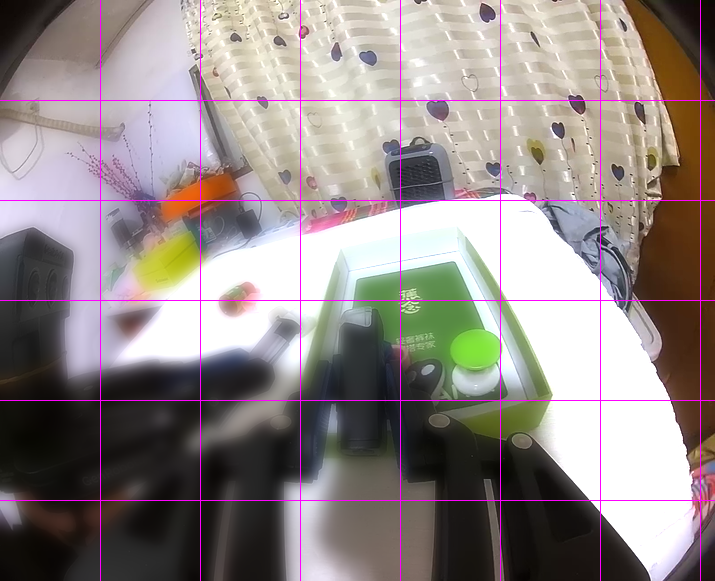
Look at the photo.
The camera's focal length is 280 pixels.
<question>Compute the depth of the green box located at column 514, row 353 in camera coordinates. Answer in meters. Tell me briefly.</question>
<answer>I'd say 0.166m.</answer>
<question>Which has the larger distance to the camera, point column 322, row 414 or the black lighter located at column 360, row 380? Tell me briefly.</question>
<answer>Looks like the black lighter located at column 360, row 380.</answer>
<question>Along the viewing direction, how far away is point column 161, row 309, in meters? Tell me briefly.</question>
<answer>0.494m.</answer>
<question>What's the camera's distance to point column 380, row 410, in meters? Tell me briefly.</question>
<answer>About 0.099m.</answer>
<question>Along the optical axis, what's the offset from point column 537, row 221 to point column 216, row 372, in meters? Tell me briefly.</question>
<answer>Roughly -0.206m.</answer>
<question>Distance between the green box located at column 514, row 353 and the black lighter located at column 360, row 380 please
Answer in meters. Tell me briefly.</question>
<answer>~0.124m</answer>
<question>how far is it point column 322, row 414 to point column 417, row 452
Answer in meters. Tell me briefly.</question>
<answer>My estimate is 0.033m.</answer>
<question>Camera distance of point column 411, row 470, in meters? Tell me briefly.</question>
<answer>The depth is 0.065m.</answer>
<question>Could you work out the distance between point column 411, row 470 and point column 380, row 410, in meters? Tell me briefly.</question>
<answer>0.035m or so.</answer>
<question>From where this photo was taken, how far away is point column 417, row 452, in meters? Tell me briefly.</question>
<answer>It's 0.069m away.</answer>
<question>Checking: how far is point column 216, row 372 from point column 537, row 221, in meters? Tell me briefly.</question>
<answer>Just about 0.414m.</answer>
